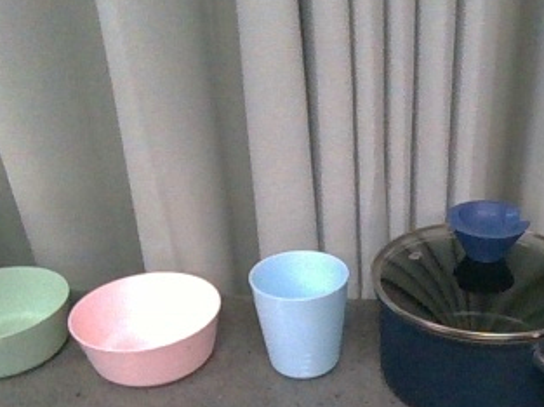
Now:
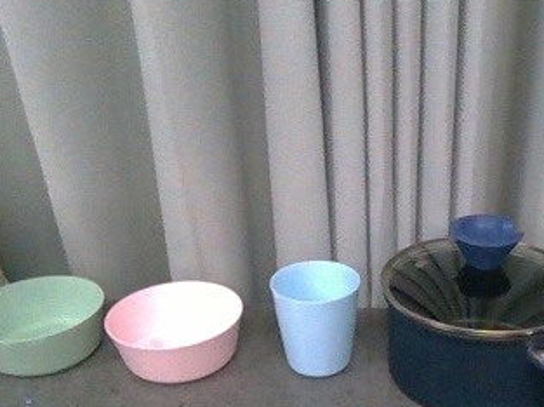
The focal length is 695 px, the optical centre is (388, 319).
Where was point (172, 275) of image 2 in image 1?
[147, 265]
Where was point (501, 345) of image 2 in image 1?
[504, 348]
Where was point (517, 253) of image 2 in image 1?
[521, 242]
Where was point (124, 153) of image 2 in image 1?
[90, 133]
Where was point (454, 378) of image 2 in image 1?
[452, 383]
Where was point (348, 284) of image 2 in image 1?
[336, 278]
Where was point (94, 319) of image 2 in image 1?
[58, 315]
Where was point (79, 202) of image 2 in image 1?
[41, 186]
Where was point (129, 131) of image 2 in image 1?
[95, 108]
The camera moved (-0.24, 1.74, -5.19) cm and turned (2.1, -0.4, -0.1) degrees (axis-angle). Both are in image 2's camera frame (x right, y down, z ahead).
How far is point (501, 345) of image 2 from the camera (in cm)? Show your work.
Match in image 1: (504, 348)
Lens distortion: small
Without the rotation = (504, 348) rotated by (-2.1, 0.4, 0.1) degrees = (509, 374)
Disparity in y = 374 − 345 = 29 px
Pixels from centre = 374 − 319 = 55 px
Depth = (focal length × move down − pixels from centre × move ahead) / disparity = (695 × 1.74 − 55 × (-5.19)) / 29 = (1209.3 − (-285.45)) / 29 = 1494.75 / 29 = 51.5 cm
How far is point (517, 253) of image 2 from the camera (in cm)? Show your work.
Match in image 1: (521, 242)
Lens distortion: small
Without the rotation = (521, 242) rotated by (-2.1, 0.4, 0.1) degrees = (526, 268)
Disparity in y = 268 − 253 = 15 px
Pixels from centre = 268 − 319 = -51 px
Depth = (focal length × move down − pixels from centre × move ahead) / disparity = (695 × 1.74 − (-51) × (-5.19)) / 15 = (1209.3 − 264.69) / 15 = 944.61 / 15 = 63.0 cm
